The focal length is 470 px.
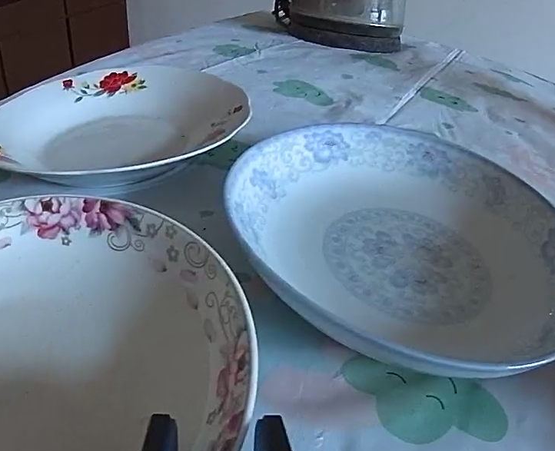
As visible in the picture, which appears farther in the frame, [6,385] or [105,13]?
[105,13]

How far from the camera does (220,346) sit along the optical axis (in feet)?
0.471

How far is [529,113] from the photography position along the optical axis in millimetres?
462

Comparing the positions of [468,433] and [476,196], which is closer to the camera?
[468,433]

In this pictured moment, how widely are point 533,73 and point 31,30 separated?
6.711ft

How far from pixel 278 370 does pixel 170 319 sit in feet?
0.140

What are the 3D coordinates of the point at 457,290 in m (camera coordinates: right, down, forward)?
(0.083, 0.026, 0.203)

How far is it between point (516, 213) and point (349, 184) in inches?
3.75

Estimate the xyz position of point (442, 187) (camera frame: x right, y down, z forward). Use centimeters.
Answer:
(9.5, -2.4, 26.3)

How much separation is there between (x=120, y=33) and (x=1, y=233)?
243.9 centimetres

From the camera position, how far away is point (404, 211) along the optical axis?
248 mm

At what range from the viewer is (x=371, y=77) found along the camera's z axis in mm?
470

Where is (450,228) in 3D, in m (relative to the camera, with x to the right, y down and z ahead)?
(0.093, -0.001, 0.241)

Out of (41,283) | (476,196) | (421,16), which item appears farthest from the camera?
(421,16)

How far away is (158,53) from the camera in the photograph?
1.619 ft

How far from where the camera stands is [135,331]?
0.530ft

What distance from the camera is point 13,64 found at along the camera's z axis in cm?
175.6

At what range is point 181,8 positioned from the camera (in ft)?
6.961

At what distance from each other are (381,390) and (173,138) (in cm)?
21.1

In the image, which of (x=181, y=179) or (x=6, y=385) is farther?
(x=181, y=179)

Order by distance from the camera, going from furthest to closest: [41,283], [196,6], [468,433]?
[196,6], [41,283], [468,433]

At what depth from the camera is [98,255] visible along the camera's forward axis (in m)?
0.183

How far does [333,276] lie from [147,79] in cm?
23.0
